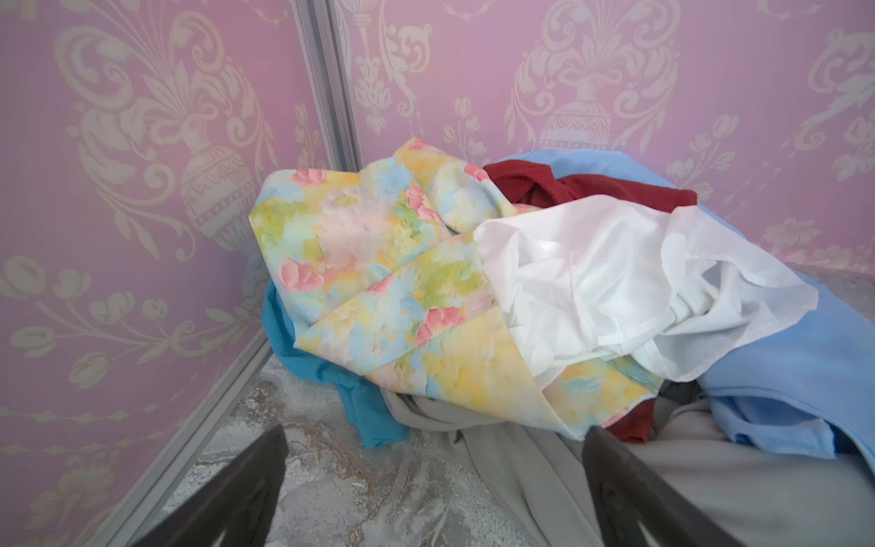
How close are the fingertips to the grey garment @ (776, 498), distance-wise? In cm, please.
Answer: 19.1 cm.
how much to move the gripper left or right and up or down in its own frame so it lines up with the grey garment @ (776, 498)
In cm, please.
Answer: Right 17.2 cm / down 7.7 cm.
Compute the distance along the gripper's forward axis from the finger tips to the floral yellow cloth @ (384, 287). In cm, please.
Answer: 15.9 cm.
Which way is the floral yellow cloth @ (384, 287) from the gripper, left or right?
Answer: Left.
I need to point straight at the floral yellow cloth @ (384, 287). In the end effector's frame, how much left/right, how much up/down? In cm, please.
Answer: Left 3.9 cm / down 3.9 cm.
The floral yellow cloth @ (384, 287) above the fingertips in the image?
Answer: Yes.
